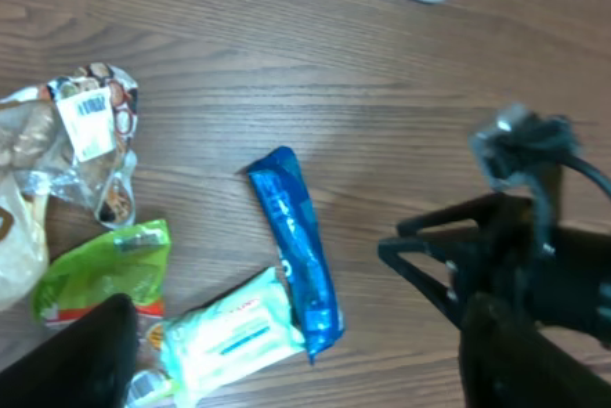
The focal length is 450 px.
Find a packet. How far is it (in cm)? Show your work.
Location: (237, 336)
Edges: (209, 306), (245, 375)
Apparent span = sqrt((245 - 209)^2 + (375 - 306)^2) = 78 px
Real span ≈ 7.0 cm
Distance = focal length * real span / apparent span = 450 * 7.0 / 78 = 40.4 cm
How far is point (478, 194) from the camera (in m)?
0.506
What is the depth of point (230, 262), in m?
0.432
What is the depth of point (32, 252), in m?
0.353
